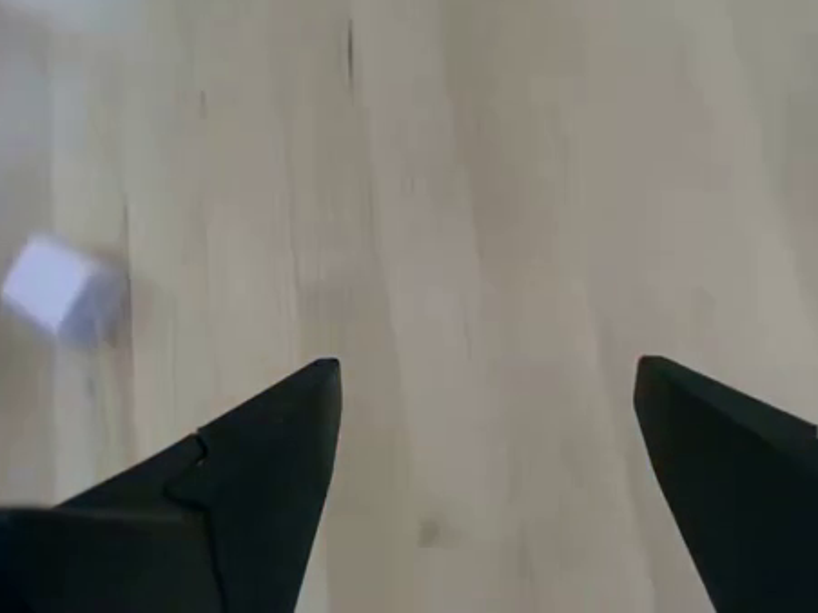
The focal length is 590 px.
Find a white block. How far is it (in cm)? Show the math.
Location: (66, 289)
Endpoints: (45, 331), (83, 254)
Size in pixels = √((83 − 45)² + (331 − 254)²) = 86 px
Physical size ≈ 4.1 cm
Depth = focal length × physical size / size in pixels = 590 × 4.1 / 86 = 28.1 cm
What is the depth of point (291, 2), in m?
0.33
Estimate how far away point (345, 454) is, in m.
0.28
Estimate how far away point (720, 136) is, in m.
0.27
